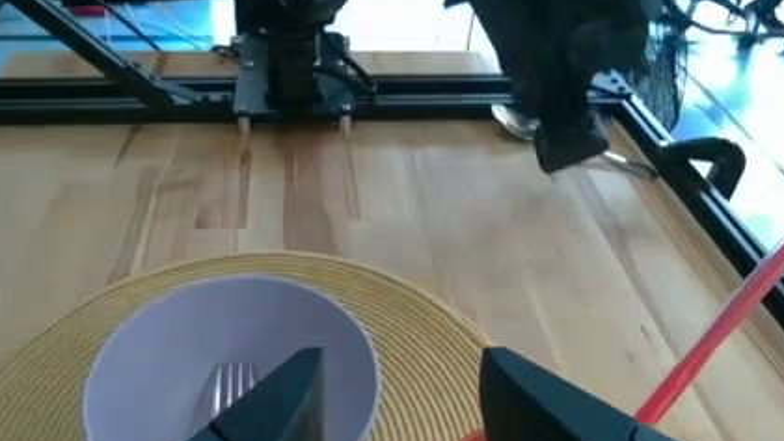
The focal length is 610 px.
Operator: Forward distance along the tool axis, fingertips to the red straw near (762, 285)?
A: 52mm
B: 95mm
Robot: B
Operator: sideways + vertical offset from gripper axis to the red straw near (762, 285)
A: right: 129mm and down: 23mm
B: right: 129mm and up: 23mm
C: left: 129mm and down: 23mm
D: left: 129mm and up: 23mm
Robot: A
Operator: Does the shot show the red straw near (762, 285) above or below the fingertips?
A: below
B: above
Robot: B
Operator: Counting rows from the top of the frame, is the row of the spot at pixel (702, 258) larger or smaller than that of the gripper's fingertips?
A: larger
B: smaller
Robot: B
